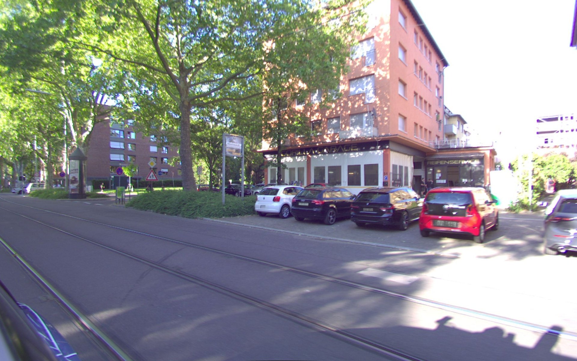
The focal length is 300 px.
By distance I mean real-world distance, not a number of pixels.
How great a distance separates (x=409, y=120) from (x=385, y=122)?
4.85m

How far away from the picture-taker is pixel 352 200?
10644 mm

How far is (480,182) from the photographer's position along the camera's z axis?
27.9 m

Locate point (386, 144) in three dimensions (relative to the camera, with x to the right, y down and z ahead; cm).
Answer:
(767, -254, 2234)

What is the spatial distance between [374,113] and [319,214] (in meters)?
13.2

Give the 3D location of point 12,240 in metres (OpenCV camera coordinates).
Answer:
(-7.14, 1.55, 7.89)

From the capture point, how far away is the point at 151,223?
11.6 meters

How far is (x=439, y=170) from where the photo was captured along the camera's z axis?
35.7 metres

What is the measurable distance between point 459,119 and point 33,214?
53105 mm

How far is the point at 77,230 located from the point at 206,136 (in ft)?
63.4

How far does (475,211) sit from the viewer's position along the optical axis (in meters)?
8.03

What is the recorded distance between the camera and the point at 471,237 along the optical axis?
28.3ft

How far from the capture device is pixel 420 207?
29.2 feet

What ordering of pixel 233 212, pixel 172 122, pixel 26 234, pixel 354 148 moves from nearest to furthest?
pixel 26 234, pixel 233 212, pixel 354 148, pixel 172 122

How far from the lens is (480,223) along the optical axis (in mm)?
7905

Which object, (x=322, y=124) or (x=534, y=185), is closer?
(x=534, y=185)

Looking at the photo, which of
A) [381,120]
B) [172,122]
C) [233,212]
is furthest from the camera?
[172,122]

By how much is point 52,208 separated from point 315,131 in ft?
62.4

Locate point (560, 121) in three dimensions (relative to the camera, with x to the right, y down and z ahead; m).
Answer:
(38.27, -7.76, 41.48)

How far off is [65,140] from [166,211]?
1581 inches

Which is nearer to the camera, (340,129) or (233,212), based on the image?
(233,212)

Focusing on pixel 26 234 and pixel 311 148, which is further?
pixel 311 148

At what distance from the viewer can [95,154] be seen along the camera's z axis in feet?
238
